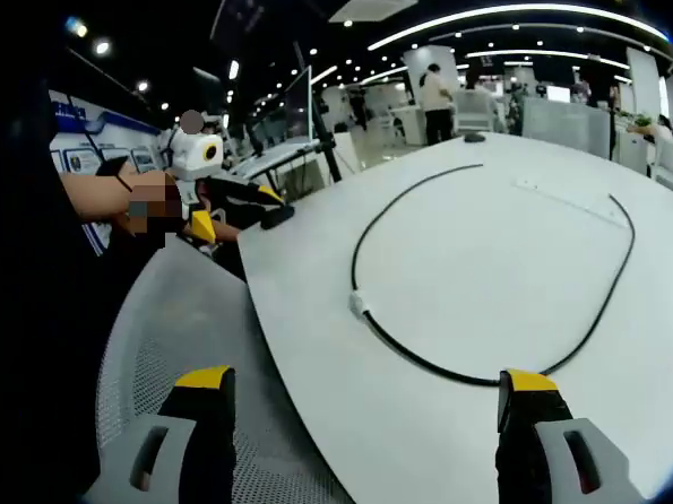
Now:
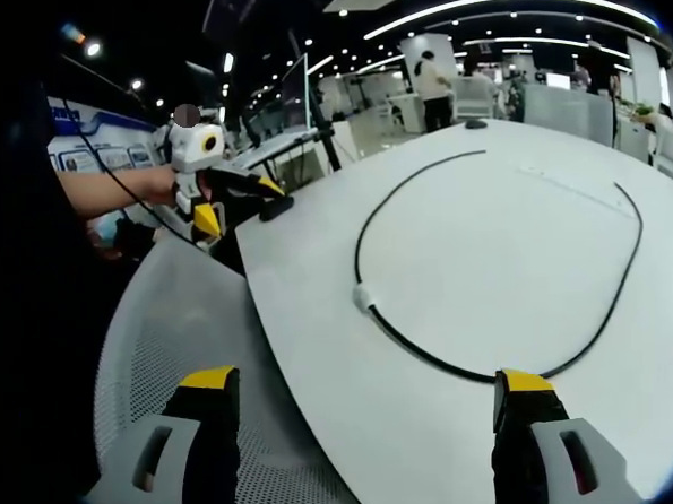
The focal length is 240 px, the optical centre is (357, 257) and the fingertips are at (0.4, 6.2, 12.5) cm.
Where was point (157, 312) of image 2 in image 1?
[160, 314]
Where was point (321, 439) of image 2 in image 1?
[318, 441]
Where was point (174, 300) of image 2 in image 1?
[177, 302]
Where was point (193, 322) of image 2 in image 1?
[195, 325]
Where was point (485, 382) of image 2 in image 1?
[482, 385]
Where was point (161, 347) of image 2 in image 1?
[163, 349]
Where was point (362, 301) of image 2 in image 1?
[357, 307]
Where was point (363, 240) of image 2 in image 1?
[361, 249]
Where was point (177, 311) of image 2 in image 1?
[179, 314]
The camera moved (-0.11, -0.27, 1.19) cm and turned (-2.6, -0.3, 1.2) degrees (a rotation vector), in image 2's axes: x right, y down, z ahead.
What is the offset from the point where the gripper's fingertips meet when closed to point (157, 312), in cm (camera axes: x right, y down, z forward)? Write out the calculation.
Same point in image 1: (160, 314)
Lens distortion: too large to triangulate
Depth by eye ≈ 19.9 cm
Right of the camera ≈ -23.1 cm
Down from the camera ≈ 6.4 cm
Offset = (right, down, depth) - fingertips = (-23.1, 6.4, 19.9) - (0.4, 6.2, 12.5) = (-23.5, 0.2, 7.4) cm
Between the fingers? no
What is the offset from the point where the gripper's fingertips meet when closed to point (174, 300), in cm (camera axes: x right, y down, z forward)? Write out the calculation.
Same point in image 1: (177, 302)
Lens distortion: too large to triangulate
Depth by eye ≈ 23.4 cm
Right of the camera ≈ -23.1 cm
Down from the camera ≈ 5.4 cm
Offset = (right, down, depth) - fingertips = (-23.1, 5.4, 23.4) - (0.4, 6.2, 12.5) = (-23.5, -0.8, 10.9) cm
Between the fingers? no
